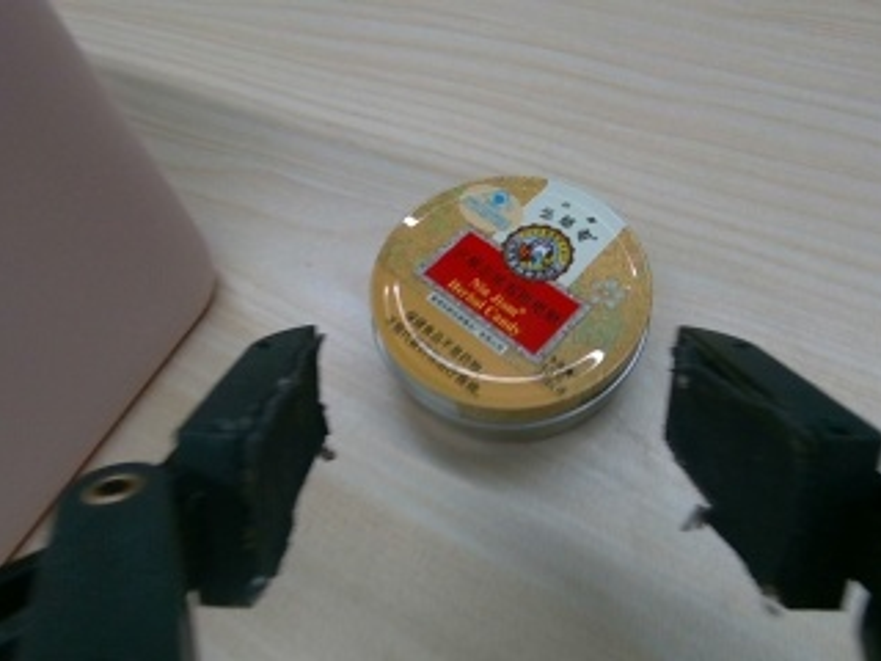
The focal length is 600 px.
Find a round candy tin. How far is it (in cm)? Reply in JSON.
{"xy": [510, 282], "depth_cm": 14.8}
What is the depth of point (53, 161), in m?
0.122
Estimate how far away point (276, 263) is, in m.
0.190
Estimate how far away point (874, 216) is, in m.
0.175
